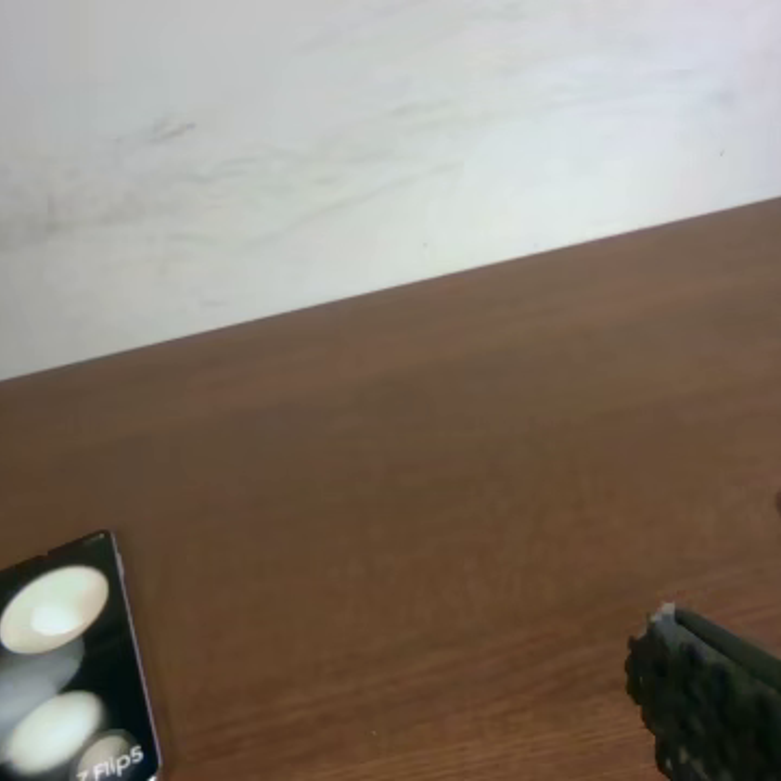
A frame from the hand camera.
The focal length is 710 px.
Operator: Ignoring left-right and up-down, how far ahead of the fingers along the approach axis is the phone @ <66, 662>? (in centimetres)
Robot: 16.6 centimeters
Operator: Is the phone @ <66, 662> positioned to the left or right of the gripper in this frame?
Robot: left
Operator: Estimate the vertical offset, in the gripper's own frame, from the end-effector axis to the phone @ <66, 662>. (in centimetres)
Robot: down 18.4 centimeters
